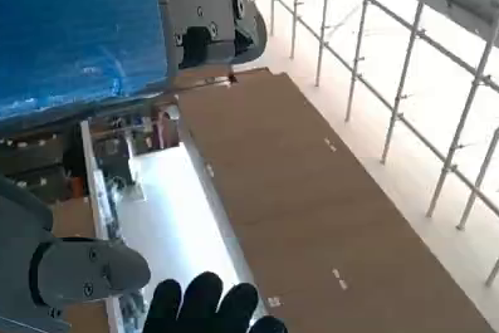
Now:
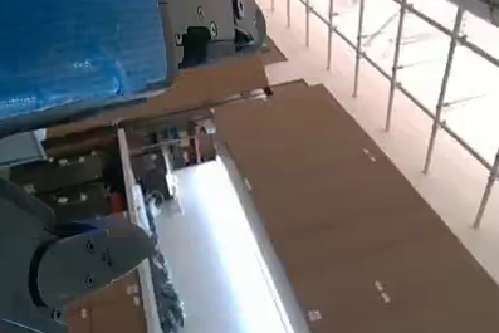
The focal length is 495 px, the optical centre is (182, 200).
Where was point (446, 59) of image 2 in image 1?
[406, 52]
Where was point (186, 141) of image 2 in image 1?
[149, 126]
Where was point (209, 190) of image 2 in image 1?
[171, 176]
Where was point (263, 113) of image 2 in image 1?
[227, 100]
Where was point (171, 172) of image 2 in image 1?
[134, 158]
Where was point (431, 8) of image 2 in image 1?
[393, 1]
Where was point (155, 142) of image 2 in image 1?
[117, 127]
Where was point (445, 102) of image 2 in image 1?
[403, 94]
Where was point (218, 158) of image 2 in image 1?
[181, 145]
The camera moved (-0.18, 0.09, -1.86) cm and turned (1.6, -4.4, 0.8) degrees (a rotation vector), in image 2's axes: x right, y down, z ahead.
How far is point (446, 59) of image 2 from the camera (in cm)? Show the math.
In image 1: (406, 52)
Lens distortion: small
With the camera's turn undone = (406, 52) rotated by (-1.6, 4.4, -0.8) degrees = (449, 58)
Disparity in x = 449 - 446 = 3 px, too small to triangulate
Depth by eye ≈ 323.3 cm
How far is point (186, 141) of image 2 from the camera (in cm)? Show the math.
In image 1: (149, 126)
Lens distortion: small
With the camera's turn undone = (149, 126) rotated by (-1.6, 4.4, -0.8) degrees = (186, 140)
Disparity in y = 140 - 141 = -1 px, too small to triangulate
Depth by eye ≈ 364.0 cm
